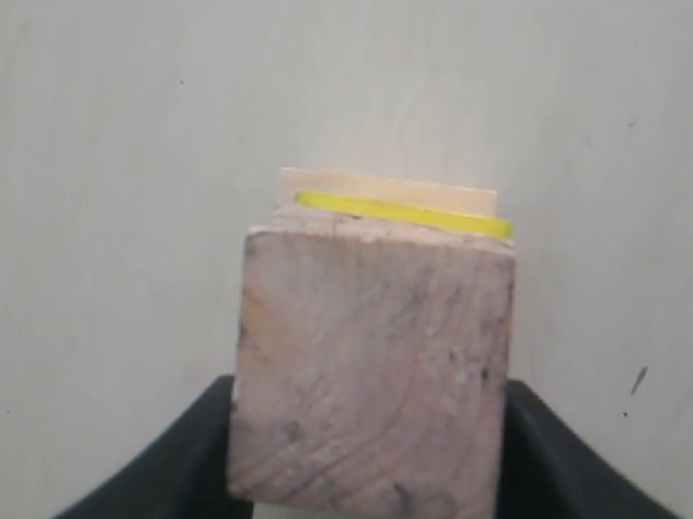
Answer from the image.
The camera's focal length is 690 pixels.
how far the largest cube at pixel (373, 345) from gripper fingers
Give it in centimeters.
3.1

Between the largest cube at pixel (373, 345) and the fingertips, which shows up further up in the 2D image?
the largest cube at pixel (373, 345)

